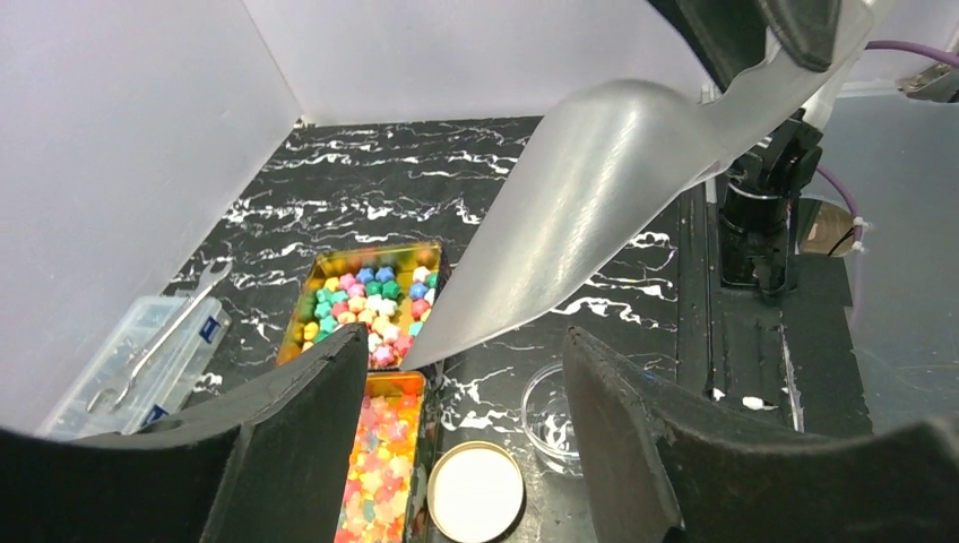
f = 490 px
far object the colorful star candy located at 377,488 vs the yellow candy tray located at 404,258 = yellow candy tray
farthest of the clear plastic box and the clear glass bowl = clear plastic box
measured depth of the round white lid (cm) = 43
